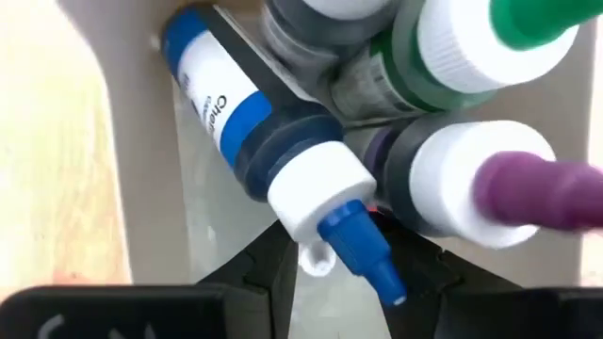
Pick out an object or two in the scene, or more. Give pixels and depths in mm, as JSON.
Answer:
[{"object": "blue nozzle", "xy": [356, 239], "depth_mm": 74}, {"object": "green nozzle", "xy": [533, 17], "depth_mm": 56}, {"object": "purple nozzle", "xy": [490, 183], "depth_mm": 62}]

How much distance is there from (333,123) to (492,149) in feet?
0.130

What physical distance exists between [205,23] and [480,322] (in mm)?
115

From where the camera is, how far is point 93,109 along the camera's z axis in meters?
0.140

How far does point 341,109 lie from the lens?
13.3 cm

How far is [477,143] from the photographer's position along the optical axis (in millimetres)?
66

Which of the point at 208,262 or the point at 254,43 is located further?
the point at 208,262

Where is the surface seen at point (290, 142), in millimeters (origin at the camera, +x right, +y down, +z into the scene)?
(-3, -8, 81)

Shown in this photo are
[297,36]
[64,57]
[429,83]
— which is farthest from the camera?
[64,57]

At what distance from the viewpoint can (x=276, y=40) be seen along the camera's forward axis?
0.108 metres

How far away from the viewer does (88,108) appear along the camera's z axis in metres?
0.140

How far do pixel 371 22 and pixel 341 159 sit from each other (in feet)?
0.146

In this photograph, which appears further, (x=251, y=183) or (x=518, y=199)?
(x=251, y=183)

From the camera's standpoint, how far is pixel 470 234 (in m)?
0.066

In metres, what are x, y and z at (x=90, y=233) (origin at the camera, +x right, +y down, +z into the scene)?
(-0.102, 0.030, 0.146)

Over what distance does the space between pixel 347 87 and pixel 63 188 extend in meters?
0.138

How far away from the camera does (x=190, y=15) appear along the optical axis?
11.0 centimetres

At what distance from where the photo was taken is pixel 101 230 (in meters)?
0.147
